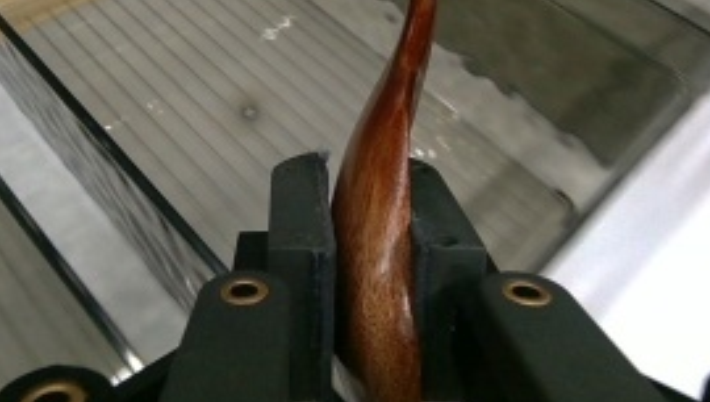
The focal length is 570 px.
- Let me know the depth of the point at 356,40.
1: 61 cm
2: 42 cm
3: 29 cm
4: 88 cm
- 3
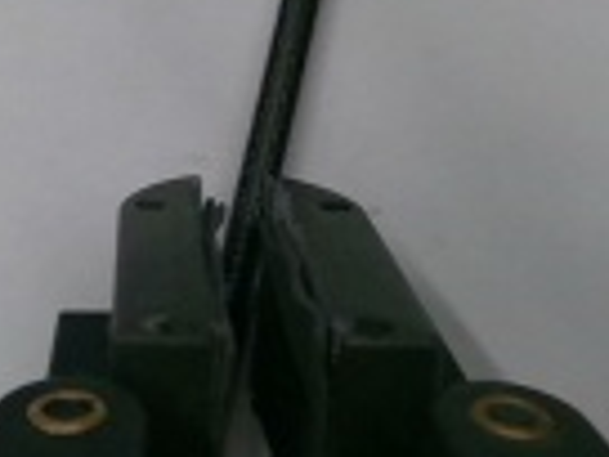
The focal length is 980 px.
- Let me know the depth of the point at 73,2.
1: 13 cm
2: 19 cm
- 1
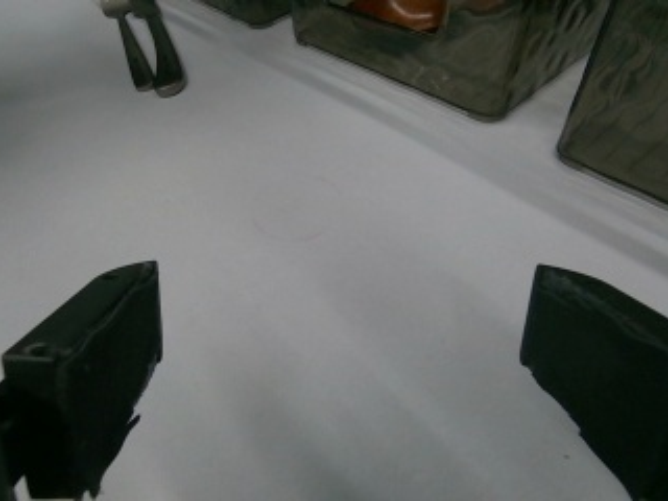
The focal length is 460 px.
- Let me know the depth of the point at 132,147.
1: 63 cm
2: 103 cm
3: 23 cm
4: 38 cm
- 3
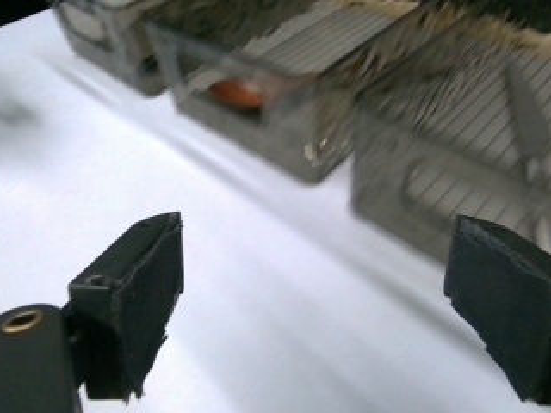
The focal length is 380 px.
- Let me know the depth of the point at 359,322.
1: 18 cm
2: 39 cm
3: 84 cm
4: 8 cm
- 1
